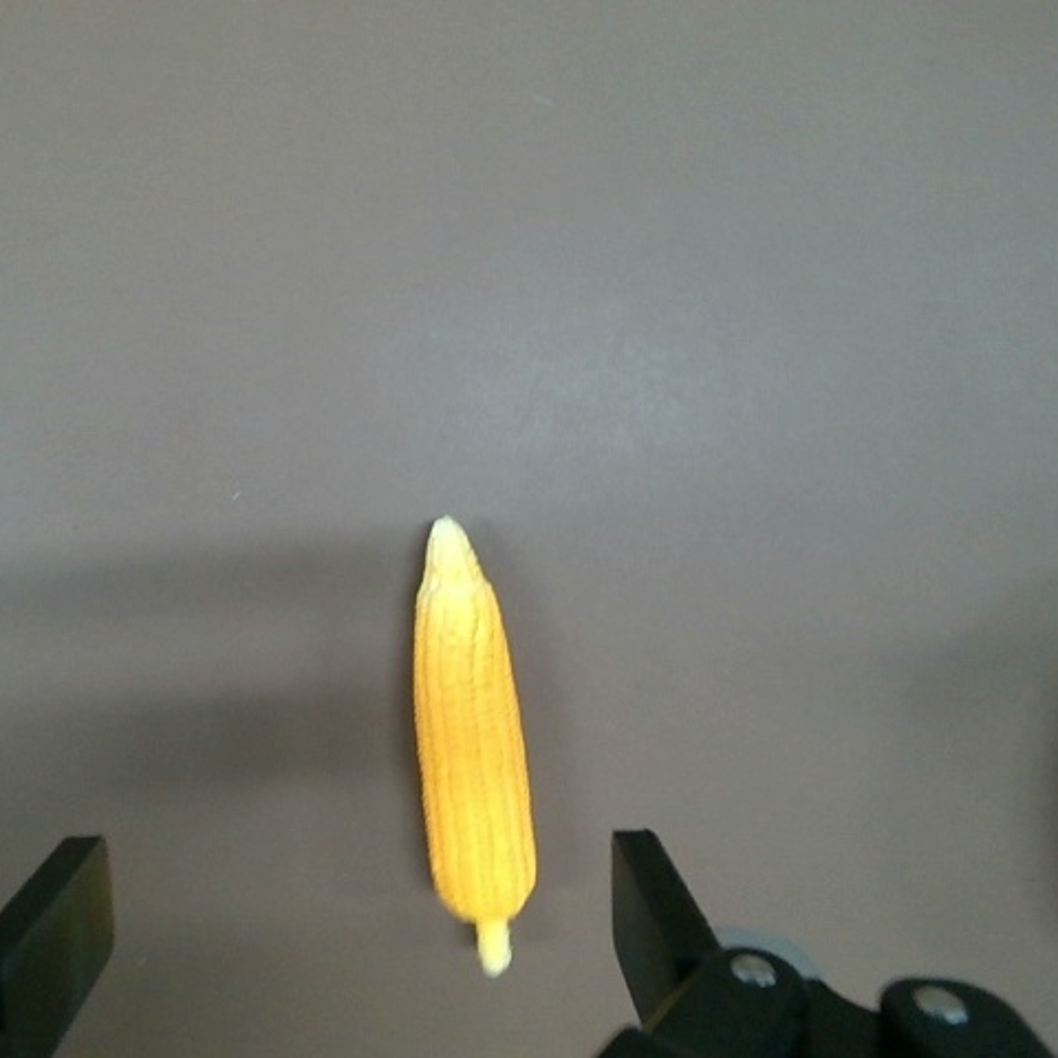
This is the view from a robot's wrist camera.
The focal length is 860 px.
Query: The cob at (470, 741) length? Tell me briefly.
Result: Physically, the cob at (470, 741) is about 0.212 m in length.
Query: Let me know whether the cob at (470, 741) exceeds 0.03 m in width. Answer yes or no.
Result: Yes
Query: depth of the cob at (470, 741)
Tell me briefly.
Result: The camera sees the cob at (470, 741) at a depth of 0.367 m.
